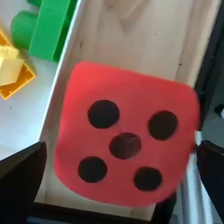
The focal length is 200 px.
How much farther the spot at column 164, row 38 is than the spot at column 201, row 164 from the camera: 74 millimeters.
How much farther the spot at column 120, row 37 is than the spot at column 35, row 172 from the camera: 81 millimeters.
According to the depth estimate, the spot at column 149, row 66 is 179 millimeters from the camera.
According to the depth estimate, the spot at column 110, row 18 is 167 millimeters from the camera.
